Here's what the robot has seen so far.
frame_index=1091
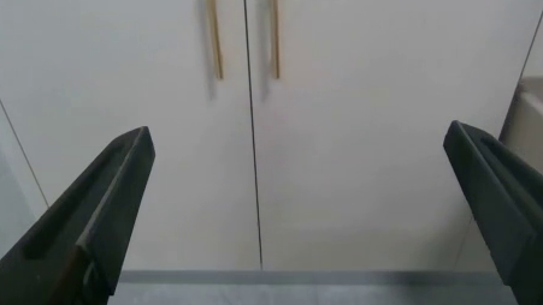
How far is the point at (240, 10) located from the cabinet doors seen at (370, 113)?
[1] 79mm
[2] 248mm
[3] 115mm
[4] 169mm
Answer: 2
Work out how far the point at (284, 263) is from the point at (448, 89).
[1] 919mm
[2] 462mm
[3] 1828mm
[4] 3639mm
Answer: 2
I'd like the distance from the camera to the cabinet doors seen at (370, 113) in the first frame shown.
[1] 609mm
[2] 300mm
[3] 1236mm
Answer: 1
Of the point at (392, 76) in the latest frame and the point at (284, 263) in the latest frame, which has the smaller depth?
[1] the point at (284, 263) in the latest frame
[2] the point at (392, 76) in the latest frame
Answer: 2
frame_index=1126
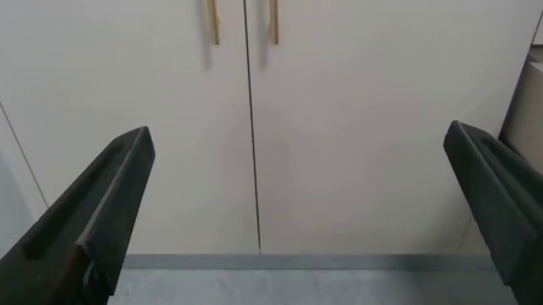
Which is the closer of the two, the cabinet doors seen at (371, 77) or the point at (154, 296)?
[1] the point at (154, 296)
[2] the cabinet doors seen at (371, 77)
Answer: 2
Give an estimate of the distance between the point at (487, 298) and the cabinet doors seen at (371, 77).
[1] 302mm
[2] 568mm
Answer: 2
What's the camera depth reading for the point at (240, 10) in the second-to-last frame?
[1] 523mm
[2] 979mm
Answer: 1
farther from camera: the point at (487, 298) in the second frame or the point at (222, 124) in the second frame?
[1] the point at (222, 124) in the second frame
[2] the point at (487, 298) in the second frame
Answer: 2
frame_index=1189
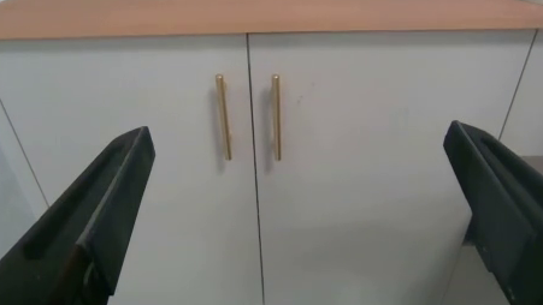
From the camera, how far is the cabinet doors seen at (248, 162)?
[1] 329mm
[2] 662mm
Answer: 2
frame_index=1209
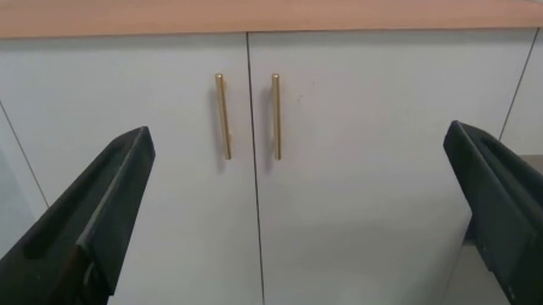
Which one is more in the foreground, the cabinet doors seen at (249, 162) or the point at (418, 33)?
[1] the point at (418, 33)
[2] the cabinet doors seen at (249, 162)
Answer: 1
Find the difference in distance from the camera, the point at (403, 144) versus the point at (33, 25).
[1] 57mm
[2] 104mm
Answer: 2
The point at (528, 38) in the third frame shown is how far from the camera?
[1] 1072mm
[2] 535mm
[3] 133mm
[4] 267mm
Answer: 2
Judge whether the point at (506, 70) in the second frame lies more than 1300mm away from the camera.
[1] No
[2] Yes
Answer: 1
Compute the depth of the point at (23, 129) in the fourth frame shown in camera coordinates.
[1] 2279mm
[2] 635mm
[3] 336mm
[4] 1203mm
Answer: 2
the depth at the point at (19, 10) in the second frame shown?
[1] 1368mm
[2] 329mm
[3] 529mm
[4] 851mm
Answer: 3
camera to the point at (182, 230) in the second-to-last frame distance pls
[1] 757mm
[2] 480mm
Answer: 1
